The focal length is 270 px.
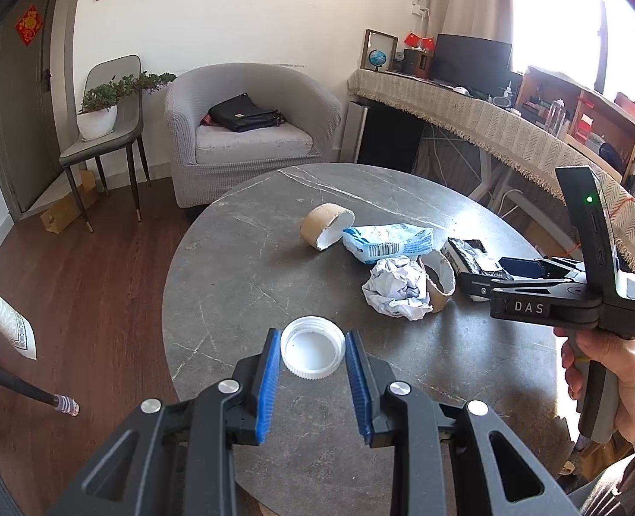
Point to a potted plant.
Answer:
(99, 114)

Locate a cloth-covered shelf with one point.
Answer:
[509, 122]

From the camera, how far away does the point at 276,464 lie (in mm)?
108

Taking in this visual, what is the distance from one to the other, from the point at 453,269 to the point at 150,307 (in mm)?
864

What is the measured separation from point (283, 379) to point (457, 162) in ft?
5.431

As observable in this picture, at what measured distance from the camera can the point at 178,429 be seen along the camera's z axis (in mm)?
59

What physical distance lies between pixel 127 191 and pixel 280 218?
154.0cm

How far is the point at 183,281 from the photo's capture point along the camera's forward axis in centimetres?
19.3

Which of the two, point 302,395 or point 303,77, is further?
point 303,77

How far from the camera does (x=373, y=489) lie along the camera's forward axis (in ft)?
0.329

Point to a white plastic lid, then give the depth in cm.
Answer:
(313, 355), 11.9 cm

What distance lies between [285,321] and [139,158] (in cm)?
162.3

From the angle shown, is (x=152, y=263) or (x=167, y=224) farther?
(x=167, y=224)

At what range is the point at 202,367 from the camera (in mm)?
145

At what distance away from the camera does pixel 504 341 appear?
186 mm

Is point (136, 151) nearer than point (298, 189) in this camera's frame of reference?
No

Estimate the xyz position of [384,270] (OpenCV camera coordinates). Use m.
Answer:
(0.047, 0.008, 0.181)

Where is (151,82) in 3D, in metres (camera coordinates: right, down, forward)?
(-0.786, -0.858, 0.872)

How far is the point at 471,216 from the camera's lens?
13.83 inches

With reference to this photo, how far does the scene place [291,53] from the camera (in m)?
1.201

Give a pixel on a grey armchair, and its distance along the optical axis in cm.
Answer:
[246, 131], 103.0 cm
